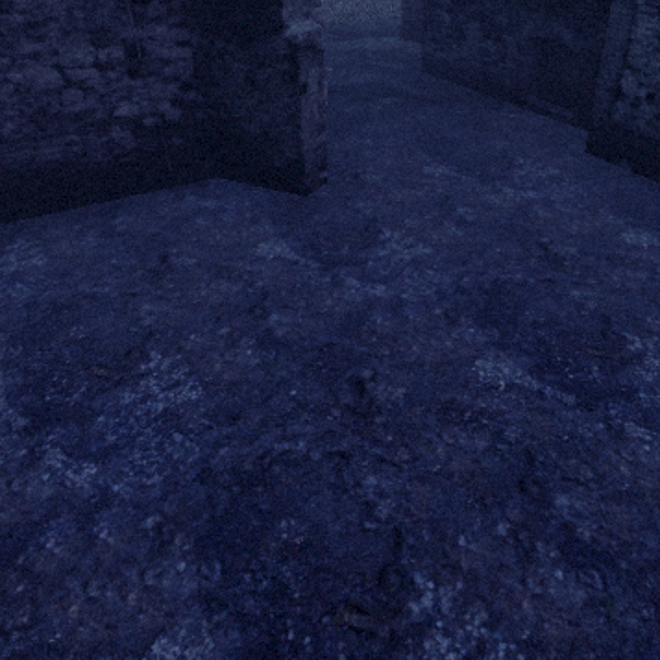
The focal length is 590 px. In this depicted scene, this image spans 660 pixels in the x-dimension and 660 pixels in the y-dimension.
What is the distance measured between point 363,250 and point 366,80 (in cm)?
792

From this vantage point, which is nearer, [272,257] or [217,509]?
[217,509]

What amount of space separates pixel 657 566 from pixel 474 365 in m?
2.20

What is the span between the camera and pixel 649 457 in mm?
4607

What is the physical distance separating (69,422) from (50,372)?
30.0 inches

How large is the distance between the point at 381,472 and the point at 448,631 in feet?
4.03

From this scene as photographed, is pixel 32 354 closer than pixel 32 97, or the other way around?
pixel 32 354

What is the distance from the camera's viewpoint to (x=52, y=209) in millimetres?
8561

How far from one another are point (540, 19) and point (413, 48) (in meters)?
6.38

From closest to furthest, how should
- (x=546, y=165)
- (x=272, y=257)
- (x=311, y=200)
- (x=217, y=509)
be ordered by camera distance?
1. (x=217, y=509)
2. (x=272, y=257)
3. (x=311, y=200)
4. (x=546, y=165)

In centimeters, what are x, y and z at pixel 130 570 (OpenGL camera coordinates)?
(-128, -154, -430)

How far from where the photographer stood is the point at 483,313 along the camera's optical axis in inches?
243

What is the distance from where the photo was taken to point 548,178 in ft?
28.7

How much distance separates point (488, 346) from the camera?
577 centimetres

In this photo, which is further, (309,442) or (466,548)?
(309,442)

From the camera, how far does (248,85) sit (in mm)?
7999

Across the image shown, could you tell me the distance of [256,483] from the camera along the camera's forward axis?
475 cm

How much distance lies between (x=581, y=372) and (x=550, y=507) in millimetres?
1554

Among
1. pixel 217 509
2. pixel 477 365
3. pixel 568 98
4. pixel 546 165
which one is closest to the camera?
pixel 217 509

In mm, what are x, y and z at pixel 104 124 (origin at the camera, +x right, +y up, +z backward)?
(-3051, 2857, -8182)

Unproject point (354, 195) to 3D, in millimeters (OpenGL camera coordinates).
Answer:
(383, 2035, -8593)

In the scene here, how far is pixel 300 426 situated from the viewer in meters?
5.16

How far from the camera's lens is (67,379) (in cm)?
583
